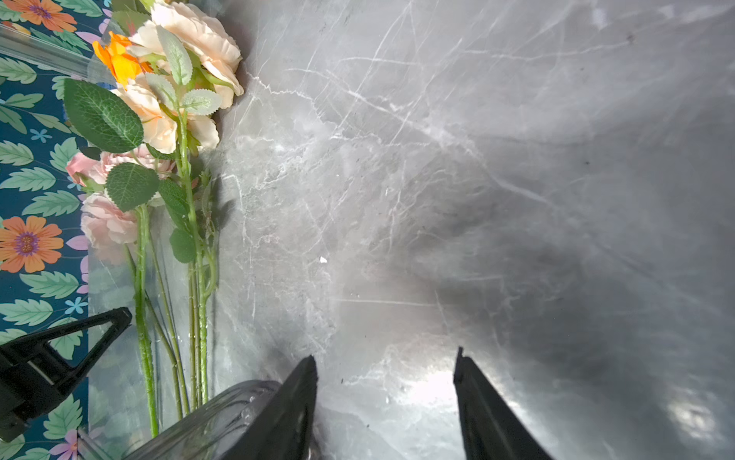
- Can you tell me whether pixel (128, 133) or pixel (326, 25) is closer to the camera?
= pixel (326, 25)
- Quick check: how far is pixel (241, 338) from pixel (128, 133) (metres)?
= 0.176
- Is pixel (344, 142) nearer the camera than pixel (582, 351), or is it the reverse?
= pixel (582, 351)
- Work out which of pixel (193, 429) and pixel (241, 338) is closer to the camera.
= pixel (193, 429)
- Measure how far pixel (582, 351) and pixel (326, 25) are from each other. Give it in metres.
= 0.222
